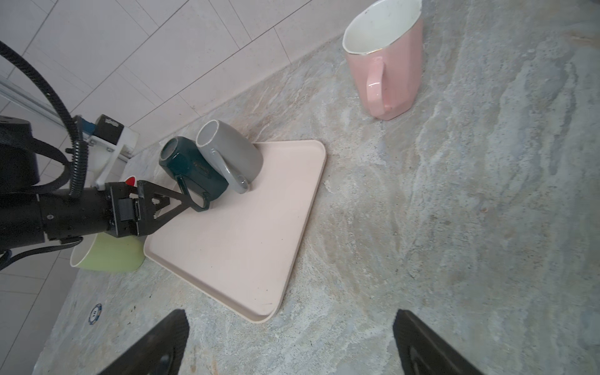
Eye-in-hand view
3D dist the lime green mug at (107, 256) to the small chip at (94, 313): 18 centimetres
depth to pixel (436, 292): 21 centimetres
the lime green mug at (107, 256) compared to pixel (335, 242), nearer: pixel (335, 242)
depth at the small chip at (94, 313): 49 centimetres
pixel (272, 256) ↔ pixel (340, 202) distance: 12 centimetres
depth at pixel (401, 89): 26 centimetres
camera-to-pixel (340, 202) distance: 29 centimetres
